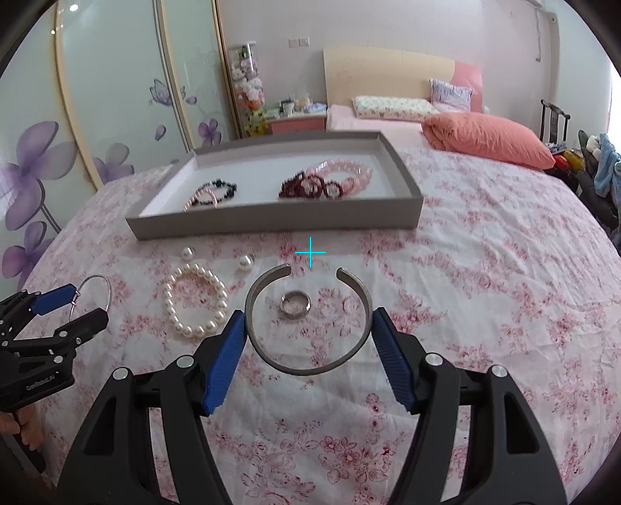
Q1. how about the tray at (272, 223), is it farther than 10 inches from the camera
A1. no

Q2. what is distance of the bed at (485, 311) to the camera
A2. about 5.6 inches

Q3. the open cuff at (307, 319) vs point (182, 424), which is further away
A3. the open cuff at (307, 319)

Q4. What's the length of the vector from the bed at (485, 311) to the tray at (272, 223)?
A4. about 7.8 inches

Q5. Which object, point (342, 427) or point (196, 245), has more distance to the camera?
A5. point (196, 245)

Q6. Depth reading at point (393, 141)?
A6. about 45.6 inches

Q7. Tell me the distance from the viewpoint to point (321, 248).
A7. about 8.1 inches

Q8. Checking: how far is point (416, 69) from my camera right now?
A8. about 57.0 inches

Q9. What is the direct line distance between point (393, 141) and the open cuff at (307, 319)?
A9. about 50.2 inches

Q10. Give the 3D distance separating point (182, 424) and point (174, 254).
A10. about 8.2 inches

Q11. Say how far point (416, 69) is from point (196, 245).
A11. about 87.4 inches

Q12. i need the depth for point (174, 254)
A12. about 8.6 inches

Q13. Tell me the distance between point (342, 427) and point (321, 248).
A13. about 5.6 inches

